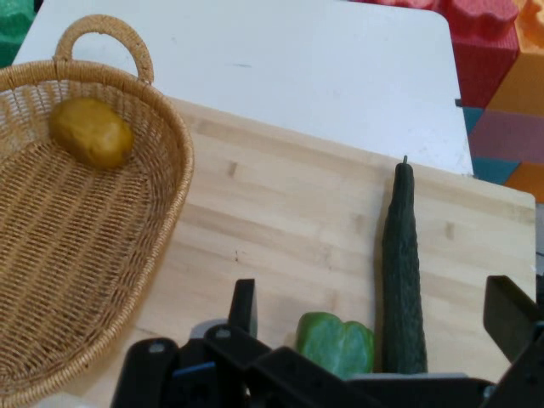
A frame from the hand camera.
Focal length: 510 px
**Let me know the length of the potato. Use meters.**
0.091

**Depth-wise, which is further back, the basket or the pepper?**
basket

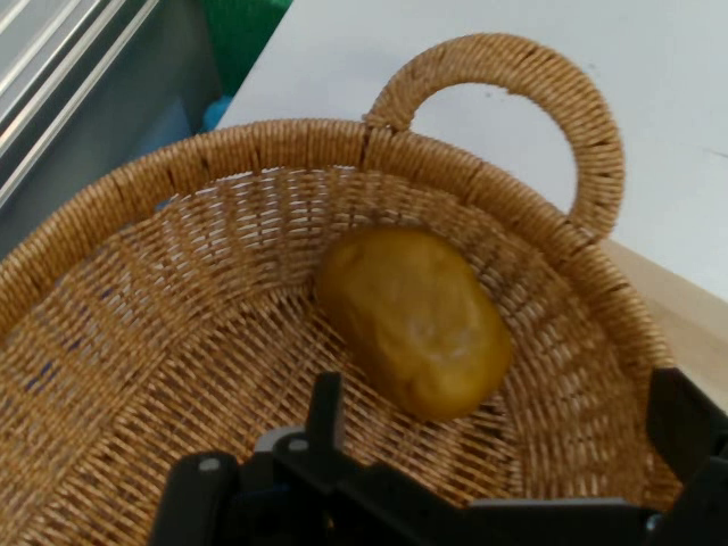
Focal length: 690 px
**Let me know the length of the yellow-brown potato. Use meters.**
0.088

